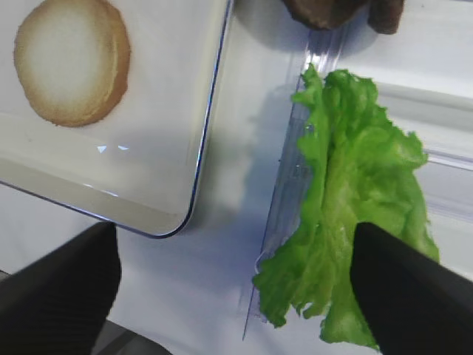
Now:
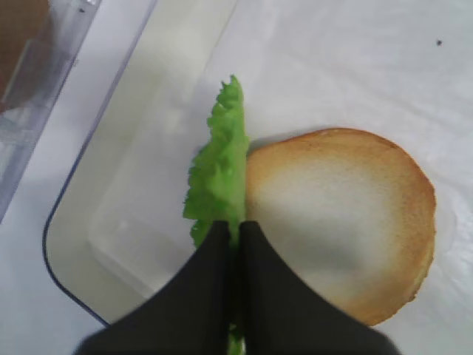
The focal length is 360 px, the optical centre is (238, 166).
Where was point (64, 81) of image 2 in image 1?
out of view
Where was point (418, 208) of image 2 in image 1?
[99, 18]
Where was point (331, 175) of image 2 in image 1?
[55, 21]
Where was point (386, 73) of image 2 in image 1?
out of view
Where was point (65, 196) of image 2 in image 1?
out of view
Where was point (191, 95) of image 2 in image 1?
out of view
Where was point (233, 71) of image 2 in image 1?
out of view
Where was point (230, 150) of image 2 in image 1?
out of view
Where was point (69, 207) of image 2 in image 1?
out of view
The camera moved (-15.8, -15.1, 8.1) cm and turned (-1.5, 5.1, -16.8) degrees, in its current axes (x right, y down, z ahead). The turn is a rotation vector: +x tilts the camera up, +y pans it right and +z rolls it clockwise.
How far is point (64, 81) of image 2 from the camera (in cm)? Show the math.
Same point in image 1: out of view, so can't triangulate
Depth by eye: about 23.1 cm
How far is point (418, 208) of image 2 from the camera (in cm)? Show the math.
Same point in image 1: (99, 18)
Lens distortion: small
Corrected for the turn = (99, 18) rotated by (1.5, -5.1, 16.8) degrees = (113, -39)
Shift in x = 113 - 418 = -305 px
Pixels from centre = 113 - 238 = -125 px
Depth = (focal length * move right - pixels from centre * move ahead) / shift = (360 * (-15.8) - (-125) * 8.1) / (-305) = (-5688 - (-1012.5)) / (-305) = -4675.5 / (-305) = 15.3 cm
